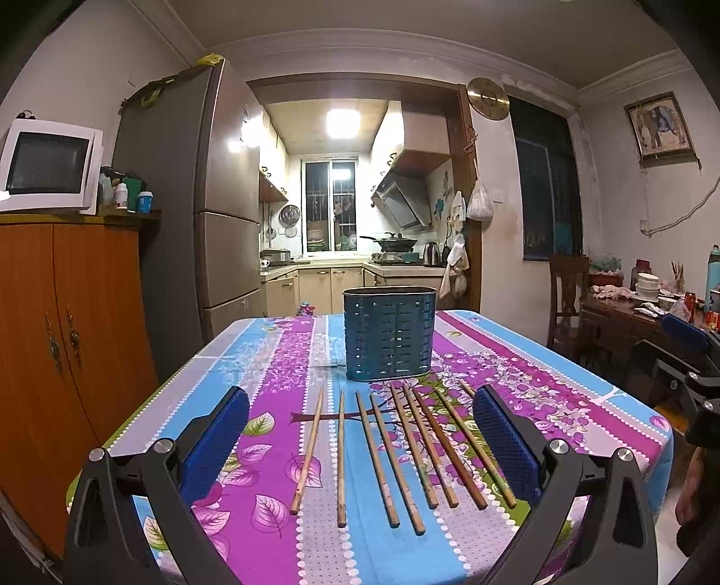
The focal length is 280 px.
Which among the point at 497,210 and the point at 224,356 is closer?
the point at 224,356

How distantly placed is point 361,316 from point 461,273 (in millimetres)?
1458

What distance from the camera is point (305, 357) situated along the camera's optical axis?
1.757 ft

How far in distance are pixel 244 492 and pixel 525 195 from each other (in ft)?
7.088

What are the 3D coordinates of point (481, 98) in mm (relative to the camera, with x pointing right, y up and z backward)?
(854, 1447, -1388)

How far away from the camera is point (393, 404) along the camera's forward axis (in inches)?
14.48

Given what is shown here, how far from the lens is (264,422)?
320mm

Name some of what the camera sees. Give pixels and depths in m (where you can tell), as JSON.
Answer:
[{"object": "blue slotted metal utensil holder", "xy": [389, 333], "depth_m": 0.423}, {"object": "table", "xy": [585, 387], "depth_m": 0.336}, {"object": "orange cabinet", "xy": [68, 351]}, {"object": "wooden chair", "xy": [567, 293], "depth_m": 1.674}]

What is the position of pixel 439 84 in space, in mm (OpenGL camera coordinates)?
(546, 1491, -1364)

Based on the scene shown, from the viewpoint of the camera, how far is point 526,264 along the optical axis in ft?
5.451

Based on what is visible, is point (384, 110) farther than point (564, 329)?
Yes

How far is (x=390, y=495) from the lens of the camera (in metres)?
0.202

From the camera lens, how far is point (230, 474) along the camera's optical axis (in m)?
0.222

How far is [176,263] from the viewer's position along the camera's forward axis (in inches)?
33.79

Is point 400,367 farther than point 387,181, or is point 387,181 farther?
point 387,181

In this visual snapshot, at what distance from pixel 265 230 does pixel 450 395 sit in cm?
353.6

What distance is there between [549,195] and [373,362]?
2152 mm

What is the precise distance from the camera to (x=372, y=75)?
4.359 feet
